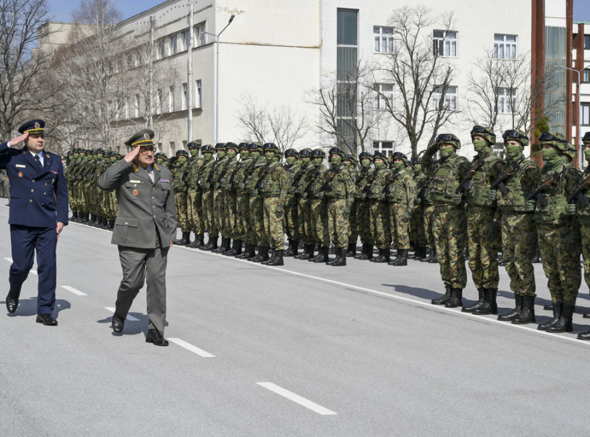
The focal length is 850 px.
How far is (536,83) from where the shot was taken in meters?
48.5

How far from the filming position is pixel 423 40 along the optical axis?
49.1 m

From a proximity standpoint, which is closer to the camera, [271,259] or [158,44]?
[271,259]

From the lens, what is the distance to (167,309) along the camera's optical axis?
10.5 metres

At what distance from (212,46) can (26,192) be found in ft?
123

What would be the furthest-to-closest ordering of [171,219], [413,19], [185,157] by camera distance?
1. [413,19]
2. [185,157]
3. [171,219]

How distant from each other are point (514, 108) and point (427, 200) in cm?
3432

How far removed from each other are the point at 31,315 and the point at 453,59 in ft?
142

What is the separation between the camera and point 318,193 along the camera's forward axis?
17062 millimetres

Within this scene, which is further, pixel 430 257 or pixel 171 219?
pixel 430 257

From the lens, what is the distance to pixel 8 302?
9.77 m

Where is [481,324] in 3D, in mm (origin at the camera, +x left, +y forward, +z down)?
(-2174, 9906, 1236)

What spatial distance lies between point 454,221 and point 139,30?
46452 mm

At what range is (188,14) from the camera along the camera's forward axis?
48344mm

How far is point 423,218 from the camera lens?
18.0m

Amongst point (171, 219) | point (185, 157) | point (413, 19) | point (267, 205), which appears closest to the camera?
point (171, 219)

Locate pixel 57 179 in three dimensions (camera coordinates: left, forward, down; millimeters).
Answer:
(2658, 9531, -435)

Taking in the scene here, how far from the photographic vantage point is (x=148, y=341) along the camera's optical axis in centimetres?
838

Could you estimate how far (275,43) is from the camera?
156 ft

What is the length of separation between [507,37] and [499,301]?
42602 mm

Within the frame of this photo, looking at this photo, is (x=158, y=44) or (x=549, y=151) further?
(x=158, y=44)

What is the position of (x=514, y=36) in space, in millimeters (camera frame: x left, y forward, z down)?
(-13333, 51688, -11026)

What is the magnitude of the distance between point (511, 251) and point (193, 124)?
4031 cm
